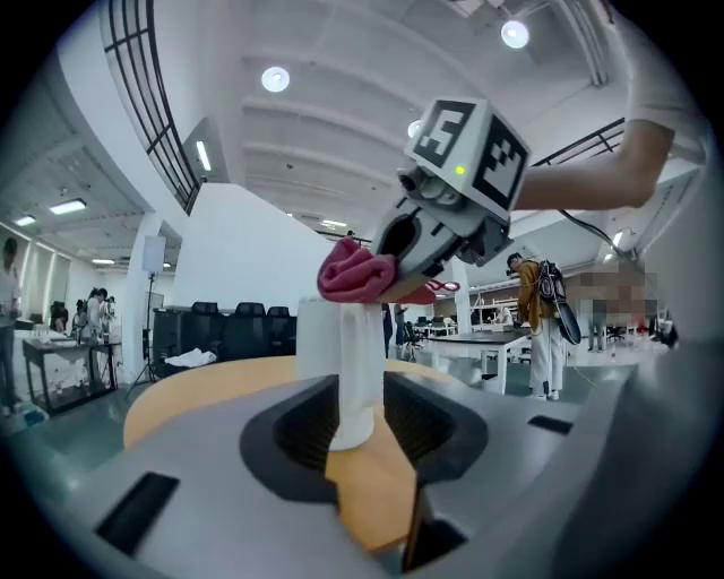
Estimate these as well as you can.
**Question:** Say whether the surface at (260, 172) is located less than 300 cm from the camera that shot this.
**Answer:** no

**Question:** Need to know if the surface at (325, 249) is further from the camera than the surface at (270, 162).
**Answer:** no

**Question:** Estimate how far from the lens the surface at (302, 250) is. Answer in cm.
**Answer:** 335 cm

